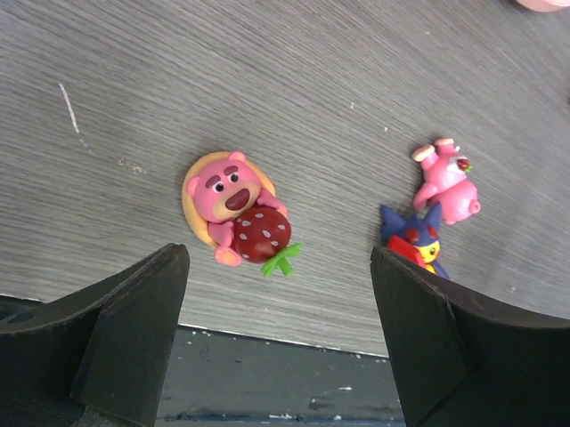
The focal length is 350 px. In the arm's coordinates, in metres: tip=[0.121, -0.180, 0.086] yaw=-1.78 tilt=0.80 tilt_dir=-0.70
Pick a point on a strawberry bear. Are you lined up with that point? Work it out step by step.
Strawberry bear: at (233, 218)
Where the gripper would land if it went straight down: (255, 244)
Gap right in the picture ≈ -0.005 m
Gap up in the picture ≈ 0.010 m
Picture right, in the arm's axes = (cos(yaw), sin(yaw)) = (cos(-1.78), sin(-1.78)) = (-0.208, -0.978)
Picture up, in the arm's axes = (-sin(yaw), cos(yaw)) = (0.978, -0.208)
Move = gap right · picture right + gap up · picture up = -0.005 · (-0.208, -0.978) + 0.010 · (0.978, -0.208) = (0.011, 0.003) m
Goal = tip + move = (0.121, -0.180) + (0.011, 0.003) = (0.132, -0.177) m
Distance to move = √(0.011² + 0.003²) = 0.011 m
Lined up (within 0.02 m)? 0.011 < 0.02, so yes
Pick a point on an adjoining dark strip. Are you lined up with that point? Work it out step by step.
Adjoining dark strip: at (268, 378)
Where the gripper would land if it went straight down: (255, 244)
Gap right in the picture ≈ 0.031 m
Gap up in the picture ≈ -0.119 m
Picture right, in the arm's axes = (cos(yaw), sin(yaw)) = (cos(-1.78), sin(-1.78)) = (-0.208, -0.978)
Picture up, in the arm's axes = (-sin(yaw), cos(yaw)) = (0.978, -0.208)
Move = gap right · picture right + gap up · picture up = 0.031 · (-0.208, -0.978) + (-0.119) · (0.978, -0.208) = (-0.123, -0.006) m
Goal = tip + move = (0.121, -0.180) + (-0.123, -0.006) = (-0.002, -0.186) m
Distance to move = √((-0.123)² + (-0.006)²) = 0.123 m
Lined up (within 0.02 m)? 0.123 ≥ 0.02, so no
